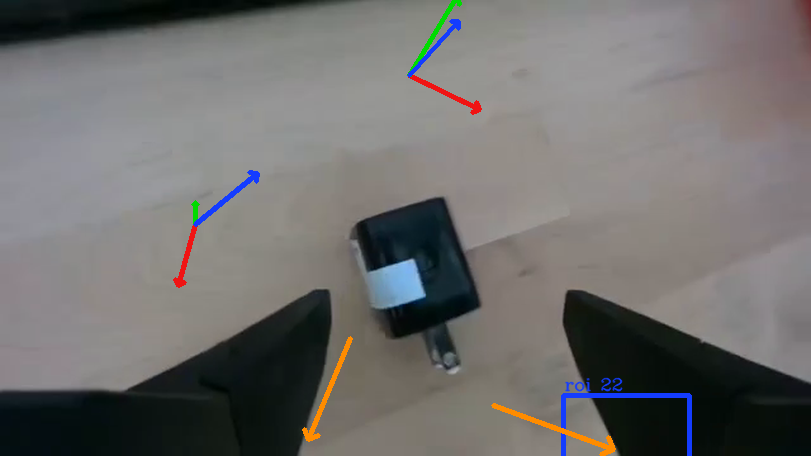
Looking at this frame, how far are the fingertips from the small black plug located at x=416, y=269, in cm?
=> 1.9cm
